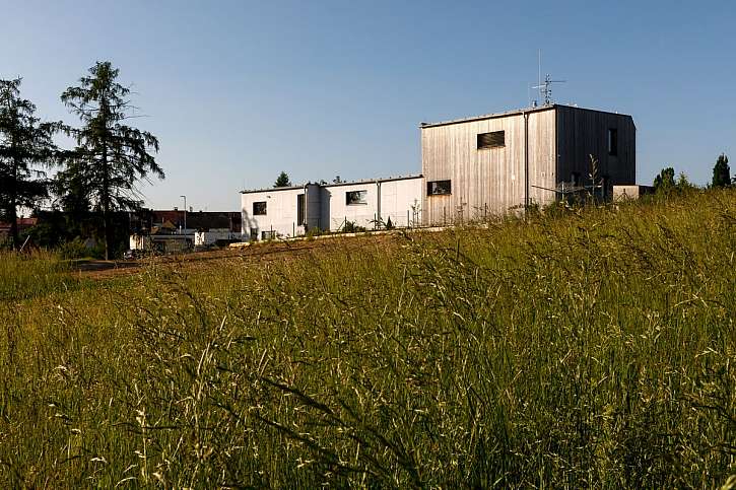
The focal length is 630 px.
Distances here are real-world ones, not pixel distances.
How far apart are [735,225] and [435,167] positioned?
913 inches

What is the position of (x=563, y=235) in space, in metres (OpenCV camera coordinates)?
(2.09, -0.10, 6.74)

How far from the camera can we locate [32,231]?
117 ft

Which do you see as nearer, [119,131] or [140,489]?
[140,489]

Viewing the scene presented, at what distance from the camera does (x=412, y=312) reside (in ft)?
13.3

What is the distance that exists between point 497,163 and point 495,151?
0.53 m

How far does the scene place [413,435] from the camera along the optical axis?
2.36 meters

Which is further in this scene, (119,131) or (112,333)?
(119,131)

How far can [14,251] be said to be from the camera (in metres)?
16.0

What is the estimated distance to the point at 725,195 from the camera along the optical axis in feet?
29.3

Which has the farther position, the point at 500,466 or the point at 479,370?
the point at 479,370

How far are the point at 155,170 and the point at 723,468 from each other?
1372 inches

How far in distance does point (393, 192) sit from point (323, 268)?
25376mm

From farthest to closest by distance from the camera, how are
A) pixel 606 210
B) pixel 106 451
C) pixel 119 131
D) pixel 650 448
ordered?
1. pixel 119 131
2. pixel 606 210
3. pixel 106 451
4. pixel 650 448

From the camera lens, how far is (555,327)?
335 centimetres

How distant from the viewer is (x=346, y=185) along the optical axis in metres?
35.7

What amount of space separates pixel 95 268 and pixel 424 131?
15723mm

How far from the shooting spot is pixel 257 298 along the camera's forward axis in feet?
13.2

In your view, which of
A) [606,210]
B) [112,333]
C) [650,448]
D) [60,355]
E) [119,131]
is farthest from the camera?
[119,131]

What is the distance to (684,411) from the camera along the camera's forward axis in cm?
223

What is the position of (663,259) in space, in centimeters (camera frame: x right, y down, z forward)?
(205, 10, 439)

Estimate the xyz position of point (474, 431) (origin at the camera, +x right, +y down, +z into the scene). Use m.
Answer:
(0.34, 0.60, 2.03)

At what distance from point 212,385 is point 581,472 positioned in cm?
128
